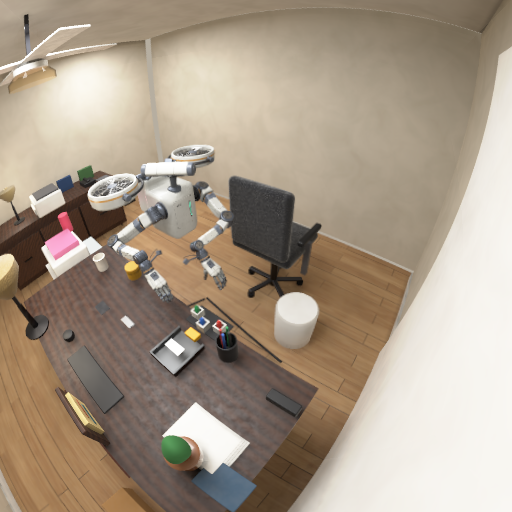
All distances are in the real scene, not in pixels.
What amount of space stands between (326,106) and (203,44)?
1970 mm

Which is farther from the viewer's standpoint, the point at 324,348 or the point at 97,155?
the point at 97,155

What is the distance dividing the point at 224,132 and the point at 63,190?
2.391 m

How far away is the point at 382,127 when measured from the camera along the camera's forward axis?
2191mm

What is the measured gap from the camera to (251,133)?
3173 mm

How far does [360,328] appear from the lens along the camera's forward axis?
7.250ft

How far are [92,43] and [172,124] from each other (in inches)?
77.74

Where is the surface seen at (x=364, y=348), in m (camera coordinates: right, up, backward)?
(0.933, -0.796, -2.046)

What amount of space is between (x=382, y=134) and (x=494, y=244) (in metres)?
2.237

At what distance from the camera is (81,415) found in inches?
29.58

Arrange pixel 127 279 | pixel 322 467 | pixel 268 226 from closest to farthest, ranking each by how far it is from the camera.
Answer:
pixel 322 467, pixel 127 279, pixel 268 226

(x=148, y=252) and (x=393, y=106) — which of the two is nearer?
(x=393, y=106)

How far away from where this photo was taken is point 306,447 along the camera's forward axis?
1.442 m

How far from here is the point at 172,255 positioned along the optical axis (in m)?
2.986

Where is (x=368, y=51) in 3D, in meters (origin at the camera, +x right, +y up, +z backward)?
(1.065, 1.936, -1.812)

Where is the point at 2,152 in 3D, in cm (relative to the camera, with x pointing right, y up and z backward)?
(-330.1, 134.8, -210.7)

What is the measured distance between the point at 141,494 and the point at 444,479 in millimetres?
1846

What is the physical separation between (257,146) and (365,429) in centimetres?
322.6

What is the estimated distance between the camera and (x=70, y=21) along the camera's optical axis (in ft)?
3.841

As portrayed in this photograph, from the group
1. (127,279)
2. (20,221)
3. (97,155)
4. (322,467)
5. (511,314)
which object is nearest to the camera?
(511,314)

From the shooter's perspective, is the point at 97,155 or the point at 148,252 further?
the point at 97,155

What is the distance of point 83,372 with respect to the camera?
1.065m

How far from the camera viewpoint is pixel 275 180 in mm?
3370
